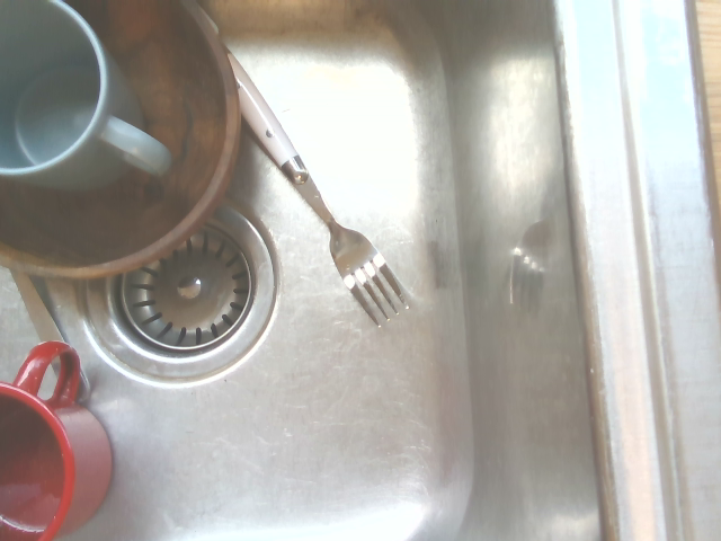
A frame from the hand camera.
Question: Out of point (545, 258) and point (53, 139), which one is the farther away?
(A) point (545, 258)
(B) point (53, 139)
Answer: B

Question: what is distance between point (121, 215) and point (27, 257)
(A) 5.6 cm
(B) 9.5 cm
Answer: A

Question: Report the depth value at point (135, 185).
(A) 40.0 cm
(B) 23.2 cm
(C) 13.4 cm
Answer: A

Question: From where this photo was taken, how far away is point (484, 484)?
(A) 126.3 cm
(B) 68.5 cm
(C) 20.2 cm
(D) 37.2 cm
Answer: D

Question: what is distance between point (484, 484) and point (53, 139)
(A) 62.5 cm
(B) 30.8 cm
Answer: B

Question: Could you work out the distance between point (278, 47) and point (545, 258)?
(A) 12.5 cm
(B) 24.3 cm
Answer: B

